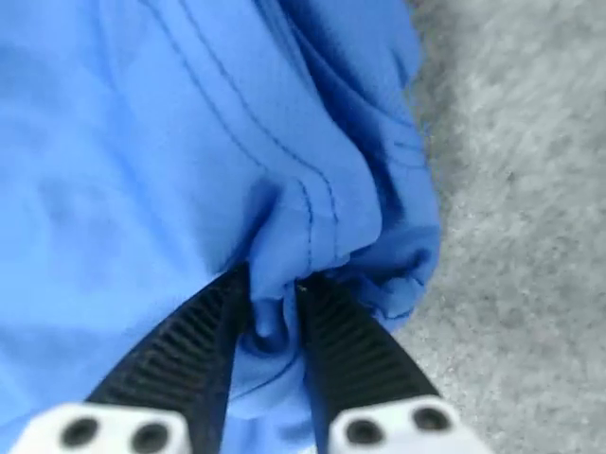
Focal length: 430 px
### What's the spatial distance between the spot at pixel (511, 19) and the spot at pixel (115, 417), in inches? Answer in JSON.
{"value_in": 4.2}

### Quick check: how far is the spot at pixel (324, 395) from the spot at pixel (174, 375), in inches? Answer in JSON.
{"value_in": 1.2}

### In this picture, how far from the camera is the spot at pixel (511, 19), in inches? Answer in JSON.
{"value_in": 3.4}

